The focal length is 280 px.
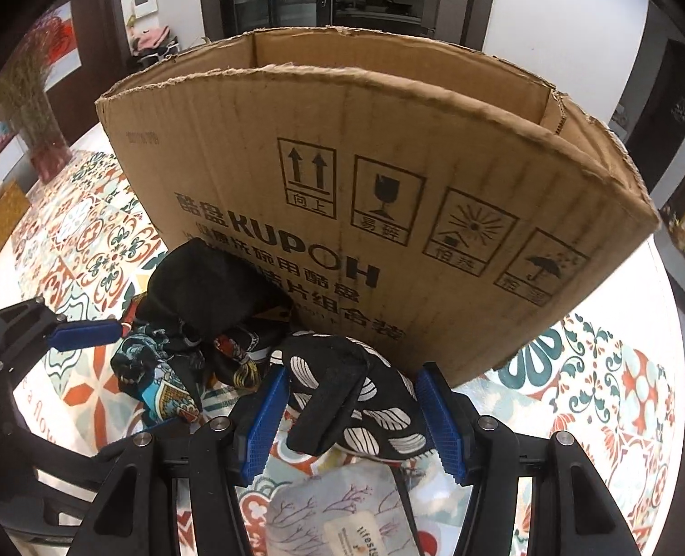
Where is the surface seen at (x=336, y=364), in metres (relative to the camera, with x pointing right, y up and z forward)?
(-0.002, -0.031, 0.097)

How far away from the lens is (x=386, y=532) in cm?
10.3

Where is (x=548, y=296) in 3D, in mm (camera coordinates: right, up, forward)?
(54, -4, 60)

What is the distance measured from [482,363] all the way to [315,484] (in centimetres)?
10.2

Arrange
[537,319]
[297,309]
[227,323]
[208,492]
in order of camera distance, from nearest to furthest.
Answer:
[208,492] < [537,319] < [227,323] < [297,309]

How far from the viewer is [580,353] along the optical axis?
0.539 ft

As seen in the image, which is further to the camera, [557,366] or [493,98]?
[557,366]

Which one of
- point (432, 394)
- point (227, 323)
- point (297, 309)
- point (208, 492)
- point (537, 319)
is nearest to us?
point (208, 492)

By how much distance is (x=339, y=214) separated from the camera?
0.076 meters

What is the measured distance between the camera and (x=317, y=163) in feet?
0.214

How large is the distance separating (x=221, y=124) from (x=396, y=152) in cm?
5.1

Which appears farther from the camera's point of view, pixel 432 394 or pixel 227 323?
pixel 227 323

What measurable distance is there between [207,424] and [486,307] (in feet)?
0.306

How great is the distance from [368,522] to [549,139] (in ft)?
0.569

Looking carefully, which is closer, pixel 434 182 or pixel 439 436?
pixel 434 182

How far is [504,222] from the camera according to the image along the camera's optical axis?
2.06 inches

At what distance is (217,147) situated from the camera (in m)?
0.075

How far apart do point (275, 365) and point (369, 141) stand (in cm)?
9.5

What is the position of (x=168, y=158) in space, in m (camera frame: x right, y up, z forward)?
(-0.071, 0.050, 0.090)

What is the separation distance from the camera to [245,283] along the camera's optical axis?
0.393ft

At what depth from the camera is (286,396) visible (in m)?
0.108

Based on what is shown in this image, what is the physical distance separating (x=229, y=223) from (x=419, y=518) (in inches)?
7.30

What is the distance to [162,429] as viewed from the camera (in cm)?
9.7
